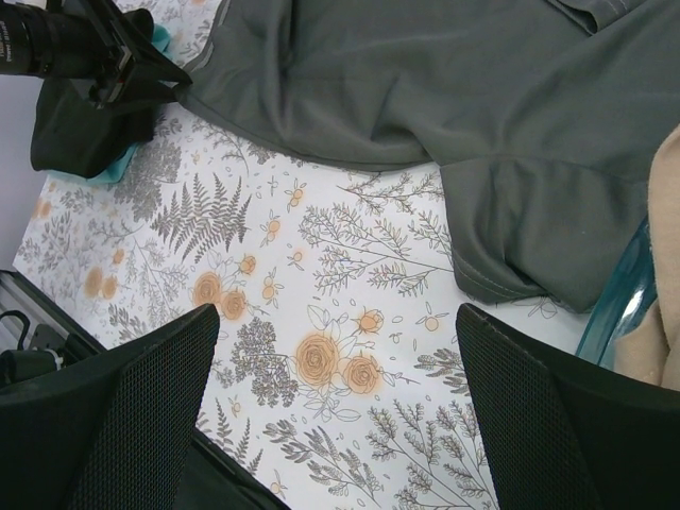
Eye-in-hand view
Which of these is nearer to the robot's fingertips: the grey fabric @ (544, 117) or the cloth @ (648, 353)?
the cloth

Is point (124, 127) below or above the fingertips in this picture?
above

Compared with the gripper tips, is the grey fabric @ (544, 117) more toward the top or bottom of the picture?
top

